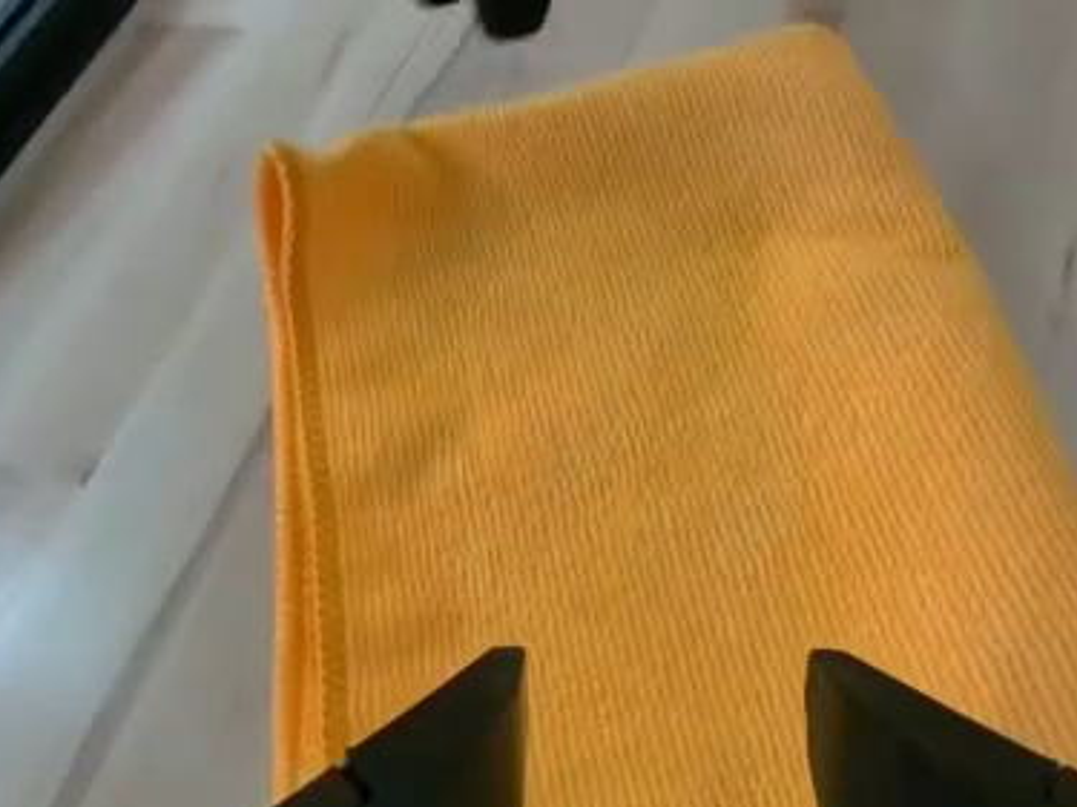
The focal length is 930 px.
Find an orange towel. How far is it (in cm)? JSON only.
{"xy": [667, 455], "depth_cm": 18.0}
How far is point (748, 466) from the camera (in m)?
0.18
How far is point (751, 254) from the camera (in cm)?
19.6
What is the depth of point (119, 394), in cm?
23.7
